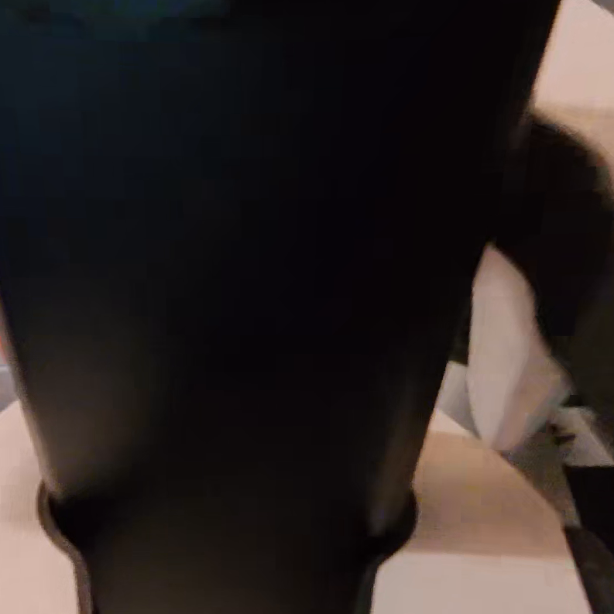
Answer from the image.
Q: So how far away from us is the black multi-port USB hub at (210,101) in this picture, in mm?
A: about 56 mm
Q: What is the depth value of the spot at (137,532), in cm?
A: about 7.9 cm
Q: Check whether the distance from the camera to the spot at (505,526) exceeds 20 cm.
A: no
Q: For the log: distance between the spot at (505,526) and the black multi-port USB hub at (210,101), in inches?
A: about 2.7 in
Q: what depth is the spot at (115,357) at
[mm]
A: about 67 mm
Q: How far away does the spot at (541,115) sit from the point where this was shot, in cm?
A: about 8.0 cm
